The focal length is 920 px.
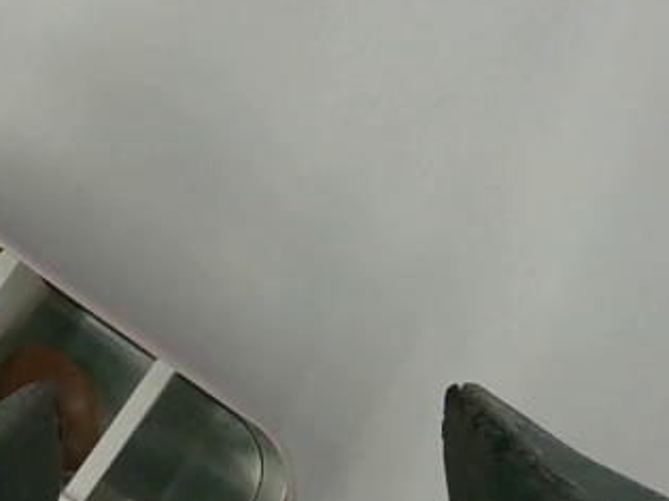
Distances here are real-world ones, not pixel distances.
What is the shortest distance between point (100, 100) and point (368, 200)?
0.296 feet

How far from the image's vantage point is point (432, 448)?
292mm

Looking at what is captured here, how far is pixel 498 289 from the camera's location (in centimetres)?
30.6

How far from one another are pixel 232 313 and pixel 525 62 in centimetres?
13.2

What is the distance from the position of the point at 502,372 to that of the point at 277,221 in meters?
0.088

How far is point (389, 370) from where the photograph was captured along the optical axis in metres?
0.293

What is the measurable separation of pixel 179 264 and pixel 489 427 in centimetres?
17.4

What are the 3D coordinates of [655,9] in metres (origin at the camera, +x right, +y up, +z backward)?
(0.112, 0.084, -0.337)

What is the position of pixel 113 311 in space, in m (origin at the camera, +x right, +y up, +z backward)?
(-0.067, -0.018, -0.273)

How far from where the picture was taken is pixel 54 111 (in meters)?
0.279

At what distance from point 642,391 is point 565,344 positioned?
31 millimetres

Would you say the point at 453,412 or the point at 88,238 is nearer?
the point at 453,412

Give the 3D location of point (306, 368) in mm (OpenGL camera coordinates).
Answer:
(-9, -37, -286)

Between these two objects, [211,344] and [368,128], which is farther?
[368,128]

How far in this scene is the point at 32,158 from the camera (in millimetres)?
275

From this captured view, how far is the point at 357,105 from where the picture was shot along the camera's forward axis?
0.996 feet

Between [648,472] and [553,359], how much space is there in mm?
50

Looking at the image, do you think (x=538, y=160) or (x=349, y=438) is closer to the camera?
(x=349, y=438)

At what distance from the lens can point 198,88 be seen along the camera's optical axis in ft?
0.955

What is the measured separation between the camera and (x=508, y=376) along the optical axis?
0.303 m

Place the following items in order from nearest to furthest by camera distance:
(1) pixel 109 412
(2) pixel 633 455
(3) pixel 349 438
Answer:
(1) pixel 109 412 < (3) pixel 349 438 < (2) pixel 633 455

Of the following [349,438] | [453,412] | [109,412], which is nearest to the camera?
[453,412]

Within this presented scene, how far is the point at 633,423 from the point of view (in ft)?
1.021
